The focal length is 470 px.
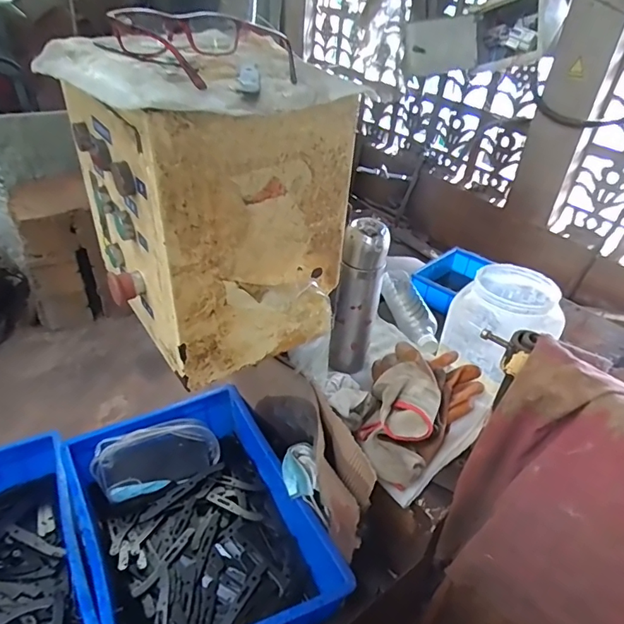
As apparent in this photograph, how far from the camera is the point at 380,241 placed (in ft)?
2.01

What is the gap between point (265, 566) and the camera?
0.70 m

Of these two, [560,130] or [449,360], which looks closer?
[449,360]

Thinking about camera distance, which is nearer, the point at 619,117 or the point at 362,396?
the point at 362,396

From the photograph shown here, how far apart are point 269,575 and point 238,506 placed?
0.12 metres

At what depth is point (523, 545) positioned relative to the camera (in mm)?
440

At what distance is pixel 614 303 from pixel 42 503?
241.0cm

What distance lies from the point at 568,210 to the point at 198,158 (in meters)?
2.46

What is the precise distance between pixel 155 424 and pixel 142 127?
0.58 m

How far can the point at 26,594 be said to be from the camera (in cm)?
65.1

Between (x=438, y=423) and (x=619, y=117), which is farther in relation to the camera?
(x=619, y=117)

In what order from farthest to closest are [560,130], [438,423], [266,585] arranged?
1. [560,130]
2. [266,585]
3. [438,423]

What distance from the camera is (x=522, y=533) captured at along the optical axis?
1.451 ft

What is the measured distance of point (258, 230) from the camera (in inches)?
17.79

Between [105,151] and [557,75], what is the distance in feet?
8.06

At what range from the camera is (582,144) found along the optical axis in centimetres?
222.7

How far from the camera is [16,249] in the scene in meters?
2.29

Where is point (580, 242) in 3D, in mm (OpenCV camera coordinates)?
(1345, -350, 2356)

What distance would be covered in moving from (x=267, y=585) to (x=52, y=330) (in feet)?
6.04

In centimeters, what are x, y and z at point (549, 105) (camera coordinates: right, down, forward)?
(116.8, -101.5, 231.2)

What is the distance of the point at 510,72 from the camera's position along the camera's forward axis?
2.42 m

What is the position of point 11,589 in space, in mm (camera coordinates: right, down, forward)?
(-418, 386, 653)

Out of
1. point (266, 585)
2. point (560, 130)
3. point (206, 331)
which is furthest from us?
point (560, 130)
